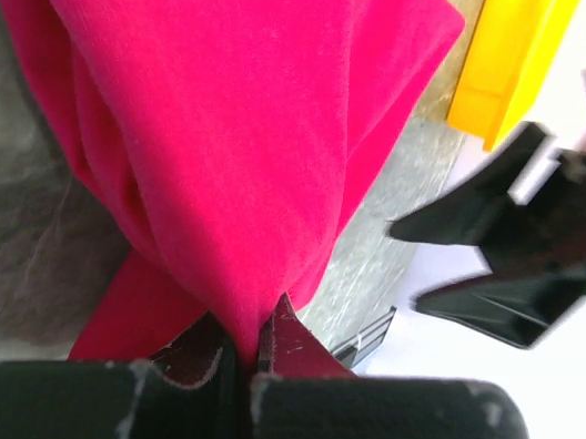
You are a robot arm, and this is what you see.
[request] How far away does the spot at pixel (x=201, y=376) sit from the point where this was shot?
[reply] approx. 6.8cm
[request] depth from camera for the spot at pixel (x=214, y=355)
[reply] approx. 8.0cm
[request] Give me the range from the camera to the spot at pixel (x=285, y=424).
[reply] approx. 3.0cm
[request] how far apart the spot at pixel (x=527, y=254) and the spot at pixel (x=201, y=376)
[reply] approx. 27.7cm
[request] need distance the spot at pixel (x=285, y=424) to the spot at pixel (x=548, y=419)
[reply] approx. 80.1cm
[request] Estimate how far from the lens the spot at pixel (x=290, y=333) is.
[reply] approx. 9.5cm
